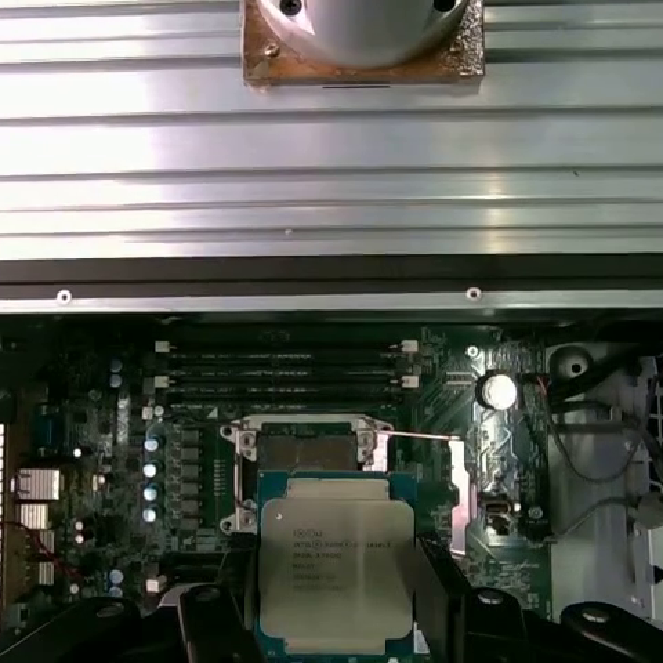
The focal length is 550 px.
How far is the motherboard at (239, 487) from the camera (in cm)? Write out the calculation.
True size: about 30.1 cm
Edge pixels: (17, 486), (547, 490)
Size in the image = sqrt((547 - 17)^2 + (490 - 486)^2) = 530 px
Depth = focal length * true size / size in the image = 550 * 30.1 / 530 = 31.2 cm
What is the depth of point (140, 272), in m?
0.183
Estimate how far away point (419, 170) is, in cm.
35.6
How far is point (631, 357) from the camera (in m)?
0.336
